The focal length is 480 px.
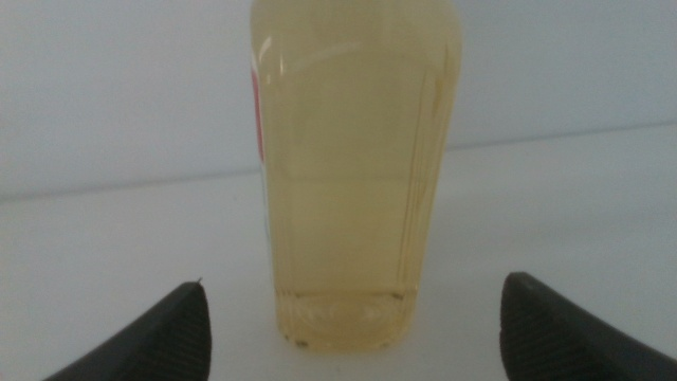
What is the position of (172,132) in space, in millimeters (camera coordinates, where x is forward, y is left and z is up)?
(268, 92, 32)

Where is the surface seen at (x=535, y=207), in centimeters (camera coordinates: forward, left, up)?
(29.9, -12.3, -1.1)

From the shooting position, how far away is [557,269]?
0.815ft

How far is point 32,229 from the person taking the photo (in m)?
0.250

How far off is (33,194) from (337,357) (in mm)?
197

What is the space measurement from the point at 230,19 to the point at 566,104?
0.223 m

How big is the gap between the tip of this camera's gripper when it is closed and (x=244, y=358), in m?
0.094

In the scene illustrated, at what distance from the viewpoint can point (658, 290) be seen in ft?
0.776

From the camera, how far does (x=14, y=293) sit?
214 mm

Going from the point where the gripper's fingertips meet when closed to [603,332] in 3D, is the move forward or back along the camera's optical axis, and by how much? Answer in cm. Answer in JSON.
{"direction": "back", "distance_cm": 3.3}

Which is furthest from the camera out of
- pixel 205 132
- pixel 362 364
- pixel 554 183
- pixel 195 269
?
pixel 554 183

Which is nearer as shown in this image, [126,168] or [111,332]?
[111,332]

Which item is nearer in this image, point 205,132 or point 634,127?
point 205,132

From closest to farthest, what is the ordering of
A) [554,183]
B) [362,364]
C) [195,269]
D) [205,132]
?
[362,364] < [195,269] < [205,132] < [554,183]

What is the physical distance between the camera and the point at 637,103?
33.5 cm

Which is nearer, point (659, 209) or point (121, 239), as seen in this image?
point (121, 239)

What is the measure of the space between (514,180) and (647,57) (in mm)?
117

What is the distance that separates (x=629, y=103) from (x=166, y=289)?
321 millimetres

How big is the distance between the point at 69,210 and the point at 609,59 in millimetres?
339

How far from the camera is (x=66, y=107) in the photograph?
24.5cm

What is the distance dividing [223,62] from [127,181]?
0.092 m

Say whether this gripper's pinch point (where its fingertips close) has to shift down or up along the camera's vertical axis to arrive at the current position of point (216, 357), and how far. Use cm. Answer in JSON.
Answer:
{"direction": "down", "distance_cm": 3.7}

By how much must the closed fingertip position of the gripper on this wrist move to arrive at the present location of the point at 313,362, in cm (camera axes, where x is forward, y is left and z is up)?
(7.5, 1.4, -3.8)

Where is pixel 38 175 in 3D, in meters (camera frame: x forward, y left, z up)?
(0.263, 0.164, 0.009)

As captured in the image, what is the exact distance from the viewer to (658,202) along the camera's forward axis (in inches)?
12.08

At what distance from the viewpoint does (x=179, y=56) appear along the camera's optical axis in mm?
245

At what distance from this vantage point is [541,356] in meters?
0.099
